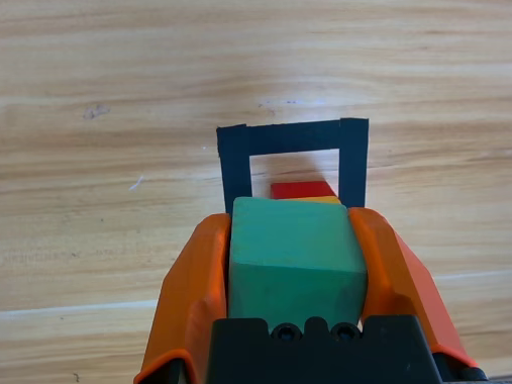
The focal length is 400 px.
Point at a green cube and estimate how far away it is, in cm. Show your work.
Pixel: (298, 269)
Edge pixels: (229, 263), (364, 265)
Size in the image = √((364 - 229)² + (265 - 263)²) = 135 px
True size ≈ 3.8 cm
Depth = focal length · true size / size in the image = 400 · 3.8 / 135 = 11.3 cm
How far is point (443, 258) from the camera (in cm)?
31.4
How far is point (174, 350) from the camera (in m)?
0.08
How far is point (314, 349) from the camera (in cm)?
7.1
